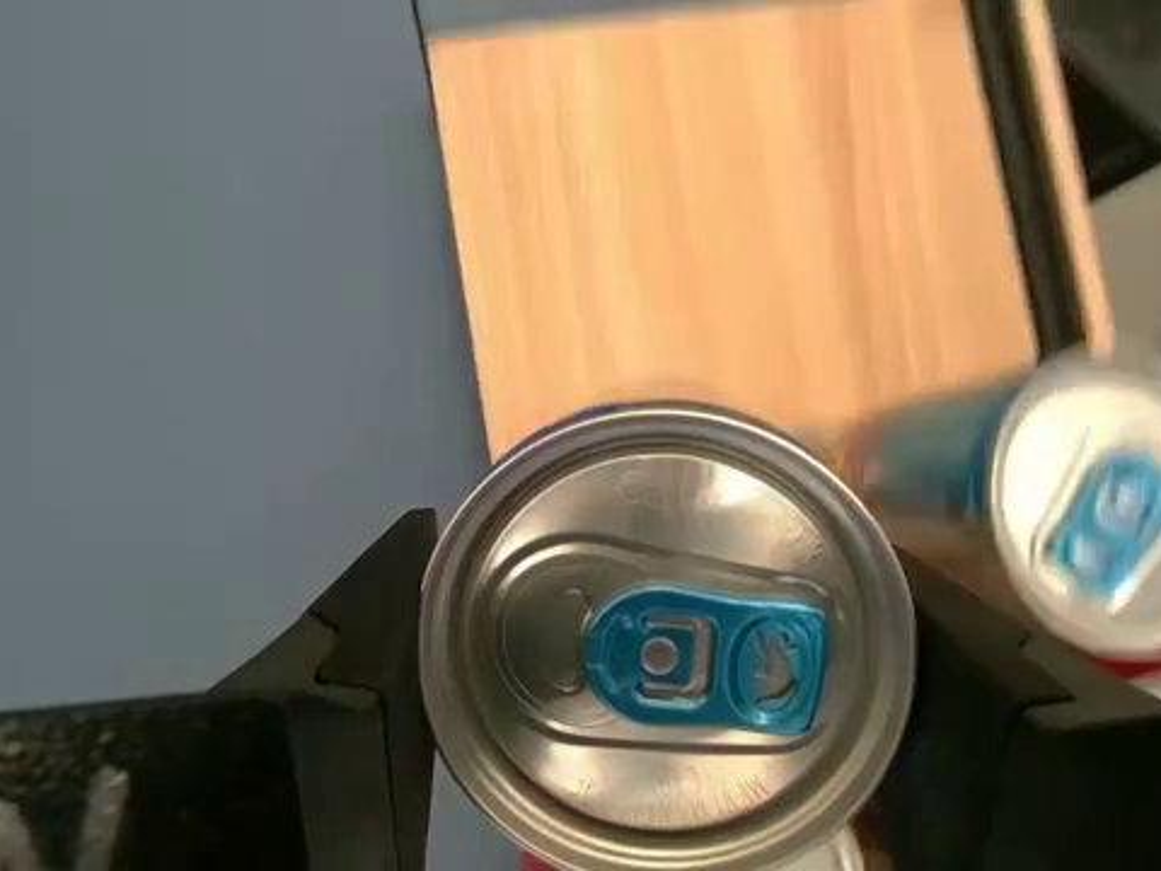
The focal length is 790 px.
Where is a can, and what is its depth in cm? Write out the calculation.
Pixel: (666, 652)
Edges: (422, 636), (913, 636)
Span in the image = 913 - 422 = 491 px
True span ≈ 5.1 cm
Depth = focal length · true span / span in the image = 790 · 5.1 / 491 = 8.2 cm
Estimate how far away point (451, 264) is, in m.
0.351
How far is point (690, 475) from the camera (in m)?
0.094
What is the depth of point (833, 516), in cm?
9.1
